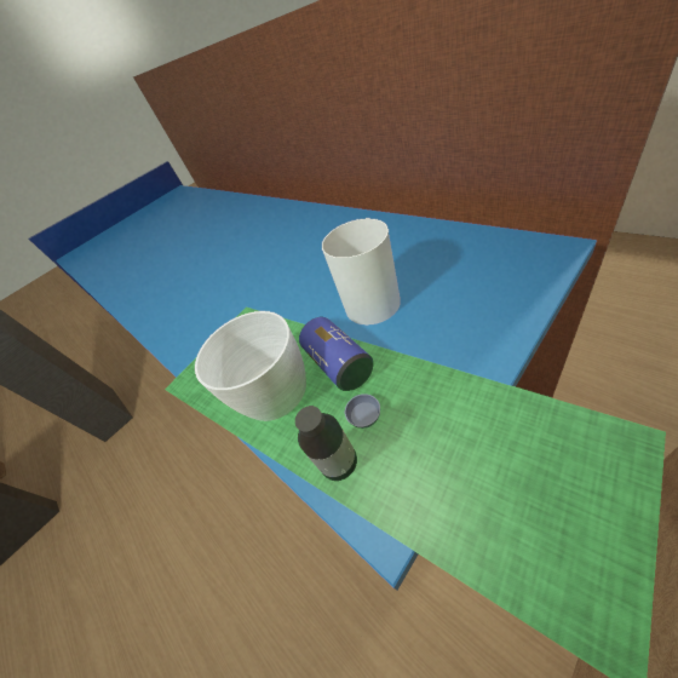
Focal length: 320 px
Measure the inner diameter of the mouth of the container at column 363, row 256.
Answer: 10.3 centimetres
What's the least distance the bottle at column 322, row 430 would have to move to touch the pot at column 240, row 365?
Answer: 7.3 centimetres
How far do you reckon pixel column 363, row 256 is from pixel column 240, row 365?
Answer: 26.8 centimetres
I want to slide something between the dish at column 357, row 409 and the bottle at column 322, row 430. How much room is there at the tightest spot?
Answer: 2.1 centimetres
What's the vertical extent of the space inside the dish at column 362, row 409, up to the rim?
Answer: 1.3 centimetres
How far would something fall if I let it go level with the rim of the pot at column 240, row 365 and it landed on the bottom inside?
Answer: 10.7 centimetres
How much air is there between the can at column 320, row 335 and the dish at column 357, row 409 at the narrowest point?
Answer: 1.6 centimetres
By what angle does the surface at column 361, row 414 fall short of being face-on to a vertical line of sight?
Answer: 0°
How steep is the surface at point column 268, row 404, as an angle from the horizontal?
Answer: 82°
